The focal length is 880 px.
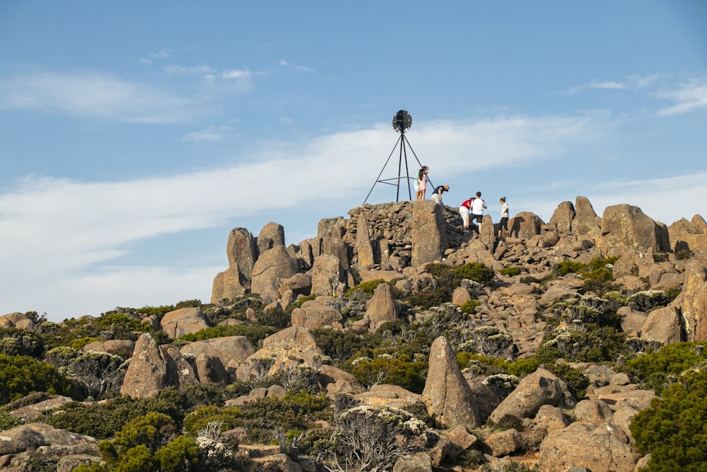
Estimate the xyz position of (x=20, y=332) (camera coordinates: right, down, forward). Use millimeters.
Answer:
(-12960, 3774, 34156)

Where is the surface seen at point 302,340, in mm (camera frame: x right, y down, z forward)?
(-1728, 3553, 29969)

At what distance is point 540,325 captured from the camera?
34125mm

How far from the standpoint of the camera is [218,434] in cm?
1958

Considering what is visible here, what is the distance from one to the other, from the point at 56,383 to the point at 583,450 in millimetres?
15056

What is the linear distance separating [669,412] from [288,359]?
42.8ft

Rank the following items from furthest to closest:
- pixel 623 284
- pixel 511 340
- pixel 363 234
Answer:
pixel 363 234 > pixel 623 284 > pixel 511 340

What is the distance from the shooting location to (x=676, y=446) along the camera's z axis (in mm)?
18781

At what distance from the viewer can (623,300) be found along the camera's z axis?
114ft

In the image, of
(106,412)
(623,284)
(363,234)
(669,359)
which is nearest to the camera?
(106,412)

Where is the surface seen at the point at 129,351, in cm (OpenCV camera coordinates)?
(-785, 404, 3075)

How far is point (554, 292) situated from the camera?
3694 centimetres

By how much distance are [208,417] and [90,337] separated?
51.0ft

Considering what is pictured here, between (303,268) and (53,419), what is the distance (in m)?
27.7

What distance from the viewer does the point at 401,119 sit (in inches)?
2099

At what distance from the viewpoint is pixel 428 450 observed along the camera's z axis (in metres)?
19.6

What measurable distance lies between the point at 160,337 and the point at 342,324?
7.29 m

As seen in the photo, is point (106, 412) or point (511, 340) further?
point (511, 340)

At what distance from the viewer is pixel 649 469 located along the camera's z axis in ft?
60.6

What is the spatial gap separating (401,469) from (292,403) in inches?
200

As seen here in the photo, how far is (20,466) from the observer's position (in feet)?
59.3

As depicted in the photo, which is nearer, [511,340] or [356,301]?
[511,340]

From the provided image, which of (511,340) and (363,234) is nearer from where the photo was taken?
(511,340)
